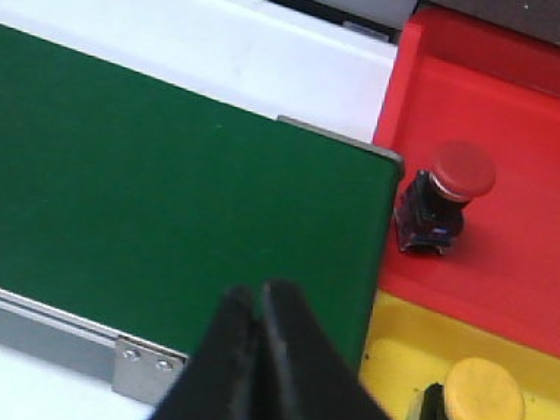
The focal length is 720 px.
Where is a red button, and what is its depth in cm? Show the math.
Location: (461, 169)
Edges: (430, 169), (494, 169)
Size in pixels = 494 - 430 = 64 px
Physical size: about 3.7 cm
Distance from the camera = focal length * physical size / size in pixels = 720 * 3.7 / 64 = 41.6 cm
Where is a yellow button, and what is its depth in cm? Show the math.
Location: (484, 403)
Edges: (445, 399), (522, 399)
Size in pixels = 522 - 445 = 77 px
Physical size: about 3.6 cm
Distance from the camera = focal length * physical size / size in pixels = 720 * 3.6 / 77 = 33.7 cm
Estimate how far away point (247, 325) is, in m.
0.099
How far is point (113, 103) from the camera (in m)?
0.403
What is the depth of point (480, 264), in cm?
46.2
